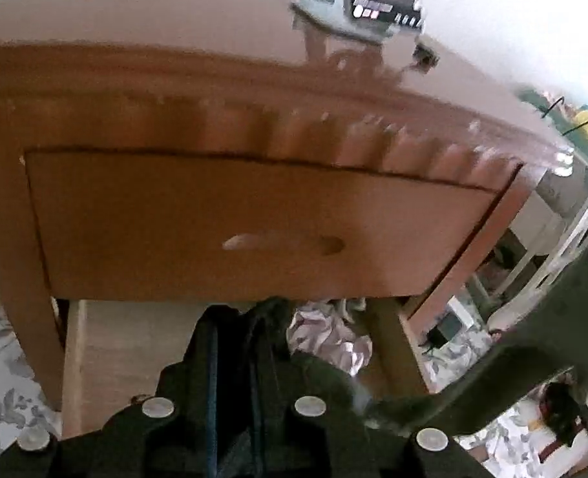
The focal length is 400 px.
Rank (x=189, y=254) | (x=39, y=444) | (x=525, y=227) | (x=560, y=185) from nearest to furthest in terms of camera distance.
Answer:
(x=39, y=444) < (x=189, y=254) < (x=560, y=185) < (x=525, y=227)

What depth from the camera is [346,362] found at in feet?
1.321

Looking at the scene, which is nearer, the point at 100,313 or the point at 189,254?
the point at 189,254

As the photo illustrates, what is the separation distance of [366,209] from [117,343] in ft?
0.928

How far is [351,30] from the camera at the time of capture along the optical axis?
288 millimetres

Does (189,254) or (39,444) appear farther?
(189,254)

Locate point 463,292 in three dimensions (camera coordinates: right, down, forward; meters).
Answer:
(0.413, 0.127, 0.892)

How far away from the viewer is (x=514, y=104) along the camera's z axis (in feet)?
1.062

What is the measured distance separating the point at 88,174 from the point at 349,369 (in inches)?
12.61

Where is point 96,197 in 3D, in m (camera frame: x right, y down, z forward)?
(-0.123, -0.026, 0.226)

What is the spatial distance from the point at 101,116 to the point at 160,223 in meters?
0.092

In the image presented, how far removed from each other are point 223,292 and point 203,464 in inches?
10.55

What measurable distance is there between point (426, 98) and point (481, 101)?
0.292 feet

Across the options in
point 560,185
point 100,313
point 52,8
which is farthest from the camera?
point 560,185

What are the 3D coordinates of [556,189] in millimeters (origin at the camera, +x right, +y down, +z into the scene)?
(557, -96, 697)

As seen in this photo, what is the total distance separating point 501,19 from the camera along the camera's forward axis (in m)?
0.599

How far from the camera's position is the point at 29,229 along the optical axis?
8.79 inches

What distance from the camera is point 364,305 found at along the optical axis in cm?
46.9

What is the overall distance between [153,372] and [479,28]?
2.488 ft

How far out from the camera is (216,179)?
244 mm

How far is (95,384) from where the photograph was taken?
1.098 feet

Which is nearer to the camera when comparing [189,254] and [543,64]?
[189,254]

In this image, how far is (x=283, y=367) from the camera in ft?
0.329
